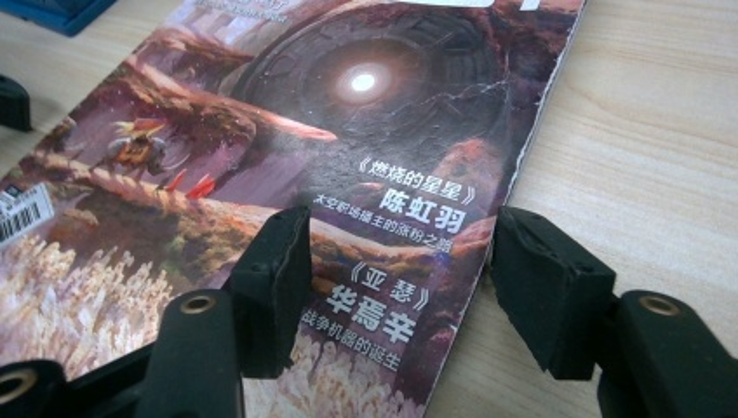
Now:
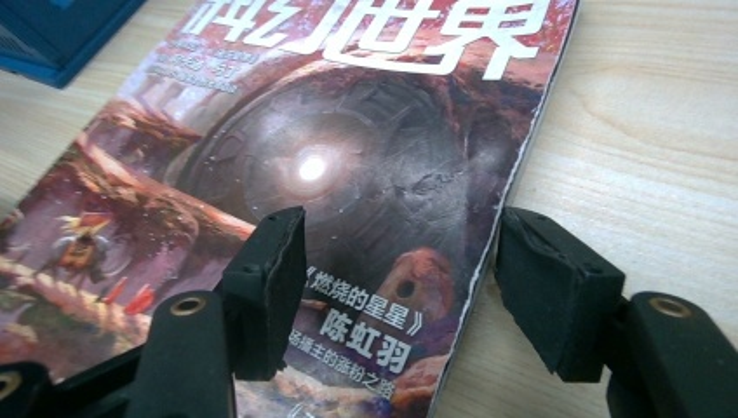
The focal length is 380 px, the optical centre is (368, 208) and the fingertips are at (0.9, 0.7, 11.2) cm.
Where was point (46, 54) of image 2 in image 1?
[59, 1]
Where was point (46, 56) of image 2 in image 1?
[59, 3]
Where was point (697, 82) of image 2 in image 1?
[667, 67]
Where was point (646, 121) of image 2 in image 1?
[620, 97]
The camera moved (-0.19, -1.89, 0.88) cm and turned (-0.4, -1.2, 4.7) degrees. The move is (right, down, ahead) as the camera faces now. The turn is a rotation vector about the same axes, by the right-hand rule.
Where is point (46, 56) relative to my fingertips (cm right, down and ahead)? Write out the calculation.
Same point in image 1: (59, 3)
Lens distortion: small
With the camera's turn undone = (59, 3) rotated by (0.4, 1.2, -4.7) degrees = (55, 28)
Parallax in y = 28 − 56 = -28 px
Pixels from centre = 28 − 208 = -180 px
Depth = (focal length × move down − pixels from centre × move ahead) / parallax = (380 × (-1.89) − (-180) × 0.88) / (-28) = (-718.2 − (-158.4)) / (-28) = -559.8 / (-28) = 20.0 cm
Right of the camera ≈ -17.1 cm
Down from the camera ≈ -8.1 cm
From the fingertips = (right, down, depth) − fingertips = (-17.1, -8.1, 20.0) − (0.9, 0.7, 11.2) = (-18.0, -8.8, 8.8) cm
Between the fingers? no
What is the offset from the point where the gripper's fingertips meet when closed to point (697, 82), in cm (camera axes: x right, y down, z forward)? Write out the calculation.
Same point in image 1: (667, 67)
Lens distortion: small
With the camera's turn undone = (667, 67) rotated by (0.4, 1.2, -4.7) degrees = (668, 37)
Parallax in y = 37 − 82 = -45 px
Pixels from centre = 37 − 208 = -171 px
Depth = (focal length × move down − pixels from centre × move ahead) / parallax = (380 × (-1.89) − (-171) × 0.88) / (-45) = (-718.2 − (-150.48)) / (-45) = -567.72 / (-45) = 12.6 cm
Right of the camera = (x − centre x) × depth / focal length = (697 − 368) × 12.6 / 380 = 10.9 cm
Down from the camera = (y − centre y) × depth / focal length = (82 − 208) × 12.6 / 380 = -4.2 cm
From the fingertips = (right, down, depth) − fingertips = (10.9, -4.2, 12.6) − (0.9, 0.7, 11.2) = (10.0, -4.9, 1.4) cm
Between the fingers? no
